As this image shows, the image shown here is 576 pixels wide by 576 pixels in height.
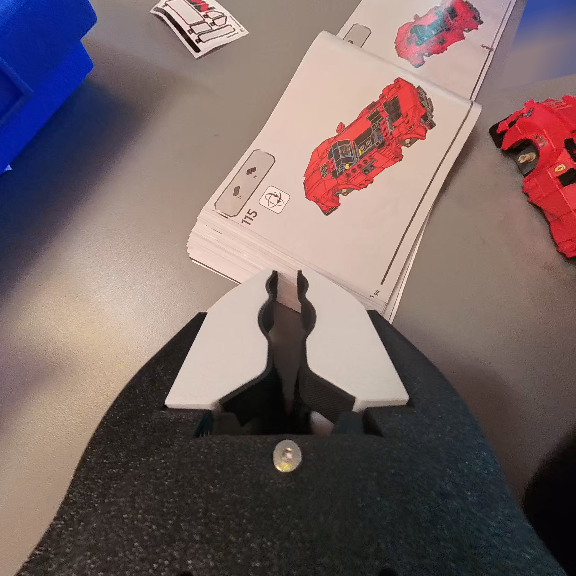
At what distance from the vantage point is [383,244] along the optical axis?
0.157m

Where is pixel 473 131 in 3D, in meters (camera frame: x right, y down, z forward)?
(0.146, -0.123, 0.190)

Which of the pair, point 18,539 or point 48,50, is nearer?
point 18,539

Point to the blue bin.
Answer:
[37,93]

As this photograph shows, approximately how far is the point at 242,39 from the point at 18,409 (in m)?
0.292

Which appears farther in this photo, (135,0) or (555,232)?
(135,0)

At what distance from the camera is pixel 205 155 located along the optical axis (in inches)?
6.59

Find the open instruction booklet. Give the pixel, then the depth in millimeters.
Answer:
(336, 174), 165 millimeters

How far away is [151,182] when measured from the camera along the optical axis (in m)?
0.159

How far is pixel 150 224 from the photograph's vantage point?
15.2 centimetres

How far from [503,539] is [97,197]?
21.8 cm

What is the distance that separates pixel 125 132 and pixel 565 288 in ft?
1.035

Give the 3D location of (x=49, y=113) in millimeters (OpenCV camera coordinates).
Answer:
(-149, -110, 152)

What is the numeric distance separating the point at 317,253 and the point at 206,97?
0.146 metres

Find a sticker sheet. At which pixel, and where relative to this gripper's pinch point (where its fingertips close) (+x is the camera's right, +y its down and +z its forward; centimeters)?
[199, 25], offset (-7.2, -20.4, 5.1)

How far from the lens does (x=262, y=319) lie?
3.65 inches

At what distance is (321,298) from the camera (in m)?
0.103

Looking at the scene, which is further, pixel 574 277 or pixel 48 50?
pixel 574 277

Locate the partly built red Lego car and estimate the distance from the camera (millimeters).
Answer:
[548, 174], 160 millimeters

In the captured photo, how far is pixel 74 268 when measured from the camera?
0.464 feet

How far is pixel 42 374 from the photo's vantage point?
126 mm
